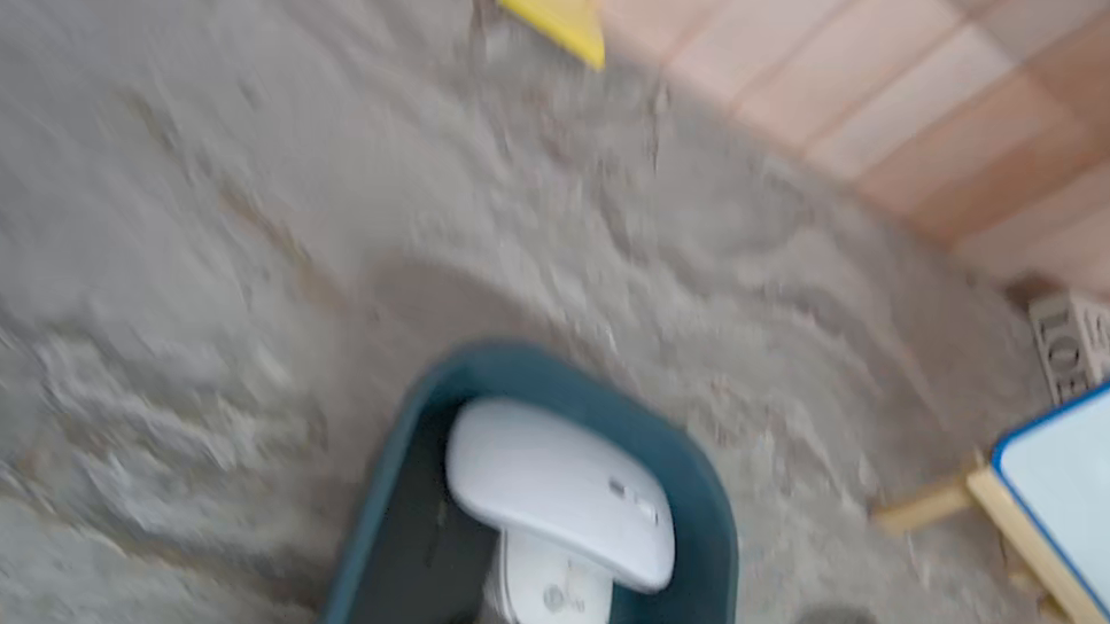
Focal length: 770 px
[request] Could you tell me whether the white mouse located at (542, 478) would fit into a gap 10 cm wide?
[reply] yep
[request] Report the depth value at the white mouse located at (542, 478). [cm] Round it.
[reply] Looks like 31 cm.
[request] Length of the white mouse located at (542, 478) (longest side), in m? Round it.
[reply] Approximately 0.10 m.
